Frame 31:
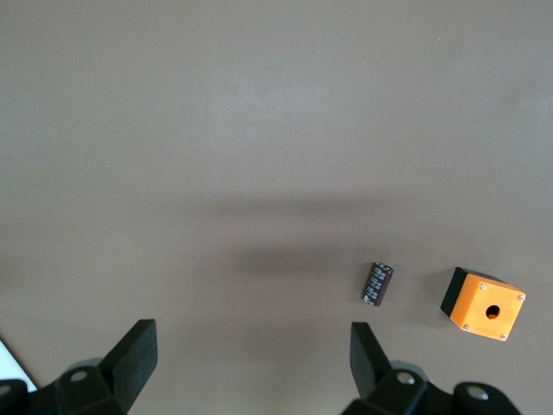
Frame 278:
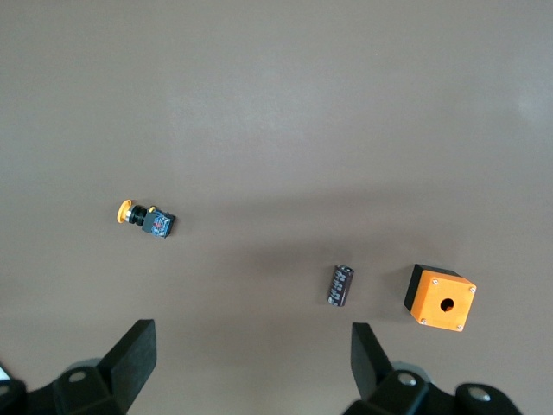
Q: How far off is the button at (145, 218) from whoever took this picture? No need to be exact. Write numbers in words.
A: fifty-one centimetres
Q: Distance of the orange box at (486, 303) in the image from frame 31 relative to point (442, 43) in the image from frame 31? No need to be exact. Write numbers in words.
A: thirty-seven centimetres
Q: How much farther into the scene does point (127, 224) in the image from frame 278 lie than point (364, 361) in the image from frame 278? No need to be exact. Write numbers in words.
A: forty-two centimetres
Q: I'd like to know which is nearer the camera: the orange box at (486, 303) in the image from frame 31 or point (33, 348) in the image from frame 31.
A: the orange box at (486, 303) in the image from frame 31
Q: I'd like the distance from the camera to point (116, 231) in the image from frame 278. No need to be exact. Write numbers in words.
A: fifty-five centimetres
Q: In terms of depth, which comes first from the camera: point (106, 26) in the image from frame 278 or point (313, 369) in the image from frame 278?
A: point (106, 26) in the image from frame 278
